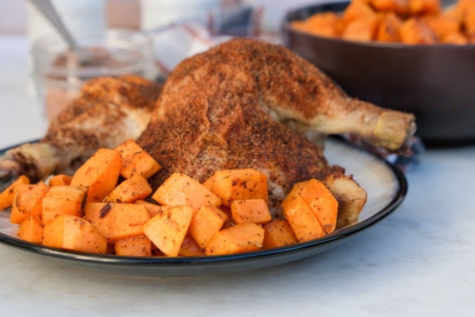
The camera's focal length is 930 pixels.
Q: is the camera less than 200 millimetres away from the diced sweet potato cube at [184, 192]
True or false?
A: false
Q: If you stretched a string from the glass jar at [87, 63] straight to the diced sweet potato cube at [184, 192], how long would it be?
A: 286 millimetres
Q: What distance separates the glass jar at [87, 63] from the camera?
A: 703 millimetres
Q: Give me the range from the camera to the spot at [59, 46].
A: 715 millimetres
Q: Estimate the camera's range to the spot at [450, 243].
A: 510 millimetres
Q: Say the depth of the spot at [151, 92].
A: 570 millimetres
